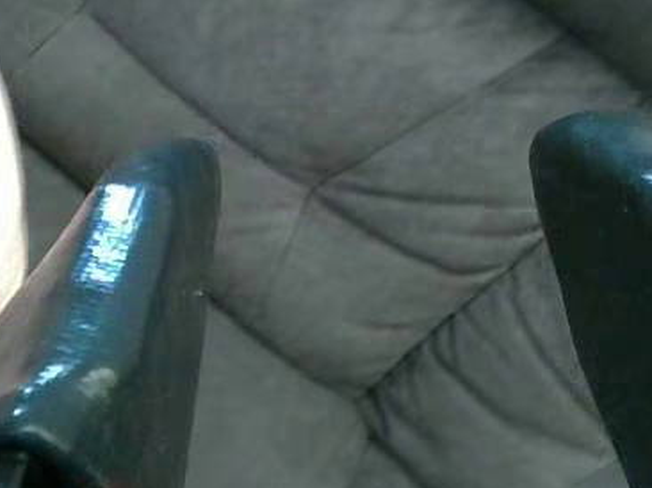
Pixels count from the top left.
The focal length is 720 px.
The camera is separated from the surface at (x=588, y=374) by 8.8 cm.
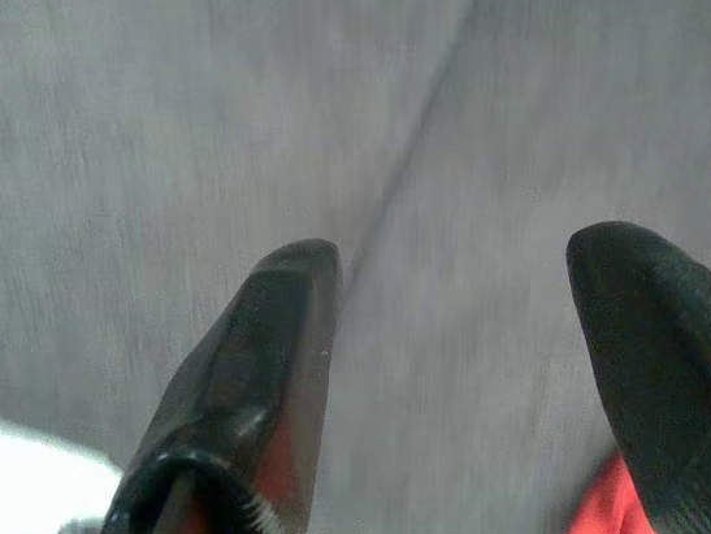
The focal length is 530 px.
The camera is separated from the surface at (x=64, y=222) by 23.3 cm.
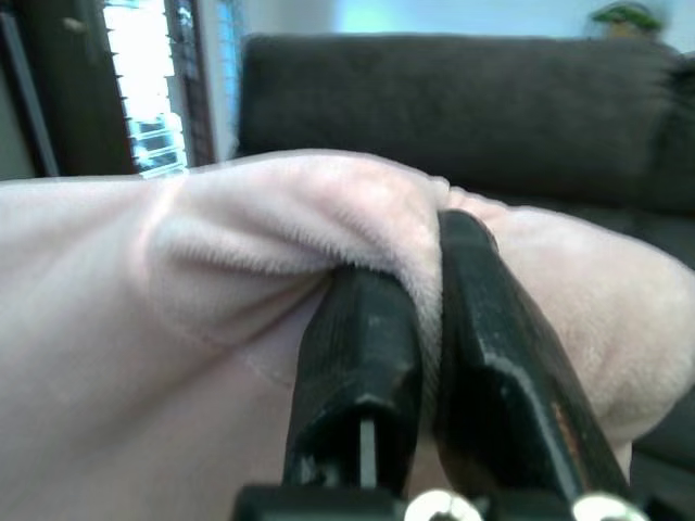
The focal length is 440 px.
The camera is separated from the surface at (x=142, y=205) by 9.6 cm.
